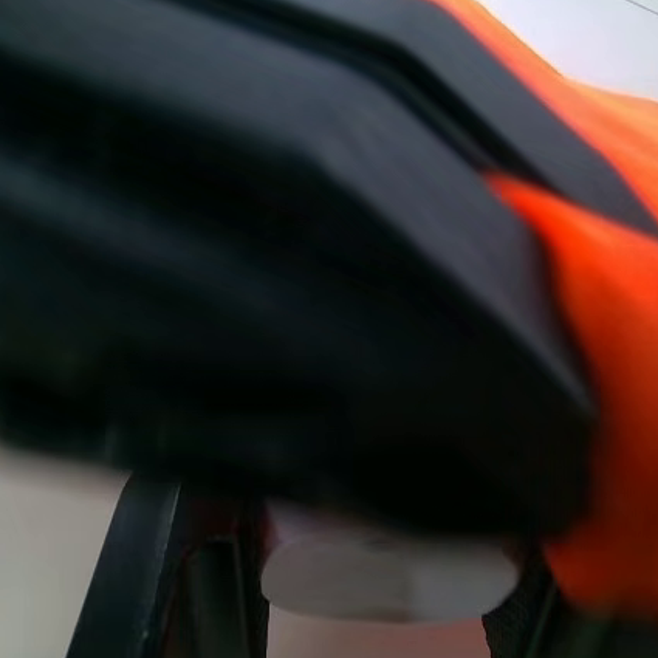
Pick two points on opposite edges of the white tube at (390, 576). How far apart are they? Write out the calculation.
True size ~ 2.7 cm
Edges: (270, 556), (508, 596)
Size in pixels = sqrt((508 - 270)**2 + (596 - 556)**2) = 241 px
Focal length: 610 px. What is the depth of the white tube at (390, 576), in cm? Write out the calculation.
Depth = focal length * true size / size in pixels = 610 * 2.7 / 241 = 6.8 cm
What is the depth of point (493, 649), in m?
0.08
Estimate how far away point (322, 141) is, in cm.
6.0
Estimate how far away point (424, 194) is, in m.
0.06
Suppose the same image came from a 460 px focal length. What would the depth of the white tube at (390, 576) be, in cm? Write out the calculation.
Depth = focal length * true size / size in pixels = 460 * 2.7 / 241 = 5.2 cm
